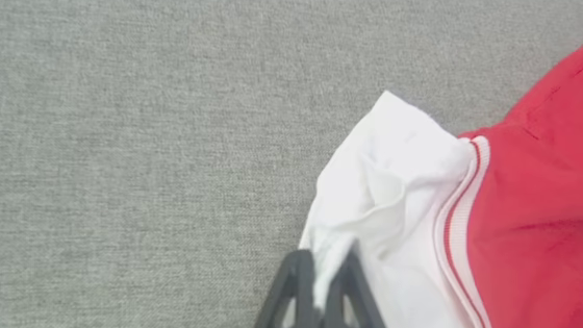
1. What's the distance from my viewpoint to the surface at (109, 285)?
about 173 mm
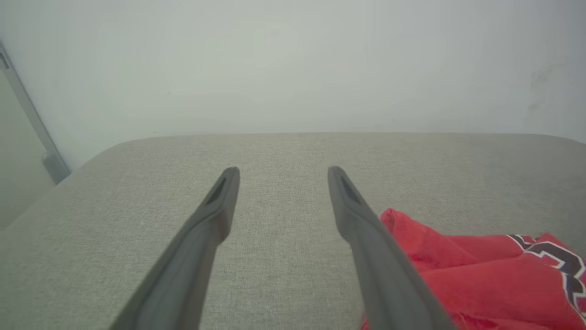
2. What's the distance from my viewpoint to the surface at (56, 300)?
about 181 mm
